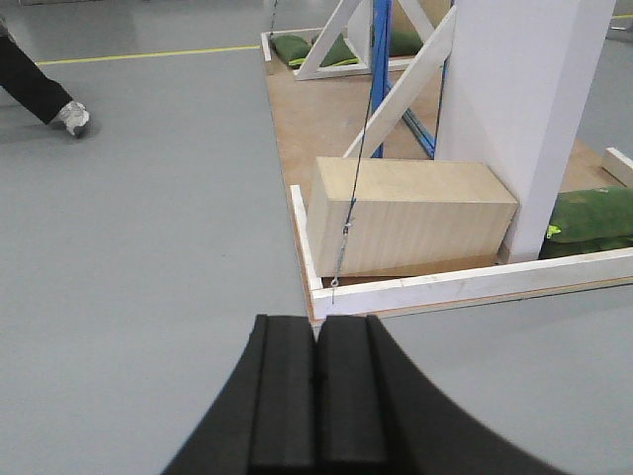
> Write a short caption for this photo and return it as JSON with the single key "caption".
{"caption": "A pale wooden box sits in the corner of a white-edged wooden frame on a grey floor, with a dark gripper in the foreground."}
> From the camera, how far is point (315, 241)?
1.31 m
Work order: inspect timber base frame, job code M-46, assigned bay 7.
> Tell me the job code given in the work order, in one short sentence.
The job code is M-46.
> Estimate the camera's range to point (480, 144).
1.44 m
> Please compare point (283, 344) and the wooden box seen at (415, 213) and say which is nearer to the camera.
Point (283, 344)
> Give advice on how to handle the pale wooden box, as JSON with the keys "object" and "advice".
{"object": "pale wooden box", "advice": "Keep clear of the thin cable in front of it, and check whether the box is fixed in place before trying to lift it."}
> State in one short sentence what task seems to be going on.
The gripper seems to be facing a wooden box on a framed base, but it isn't holding anything, so the exact task isn't clear.
